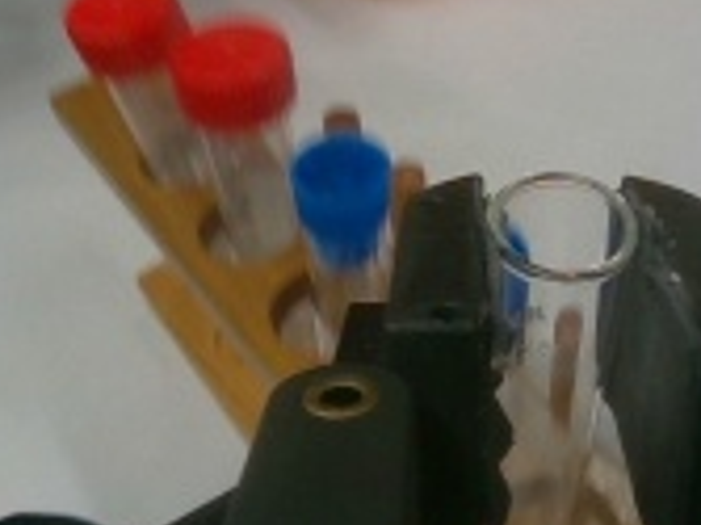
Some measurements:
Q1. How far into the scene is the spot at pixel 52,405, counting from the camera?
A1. It's about 0.282m away.

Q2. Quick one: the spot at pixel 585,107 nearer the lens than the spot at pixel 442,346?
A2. no

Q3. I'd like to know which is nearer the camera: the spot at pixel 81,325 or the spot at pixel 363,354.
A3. The nearer one is the spot at pixel 363,354.

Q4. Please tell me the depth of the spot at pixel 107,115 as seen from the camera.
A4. Maybe 0.225m.

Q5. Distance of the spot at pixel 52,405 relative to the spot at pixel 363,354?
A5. It comes to 0.212m.

